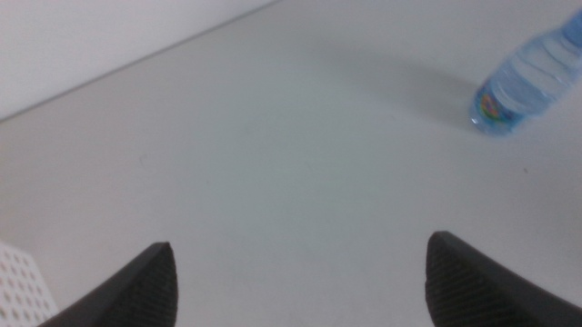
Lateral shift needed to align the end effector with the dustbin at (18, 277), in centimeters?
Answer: left 22.2 cm
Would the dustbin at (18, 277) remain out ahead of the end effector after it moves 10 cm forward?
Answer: yes
